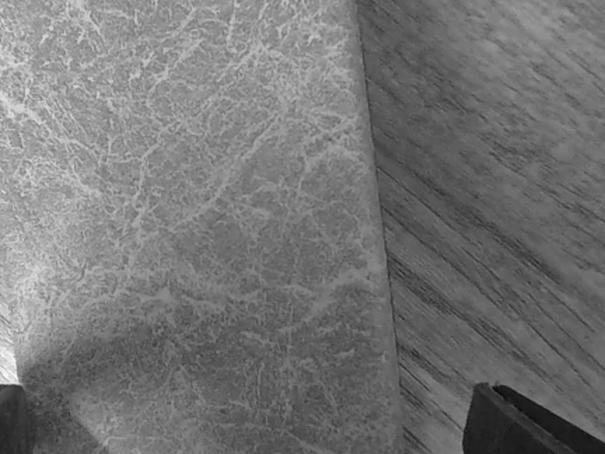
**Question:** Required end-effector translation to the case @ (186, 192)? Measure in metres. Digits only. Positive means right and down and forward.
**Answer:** [-0.010, -0.038, +0.011]

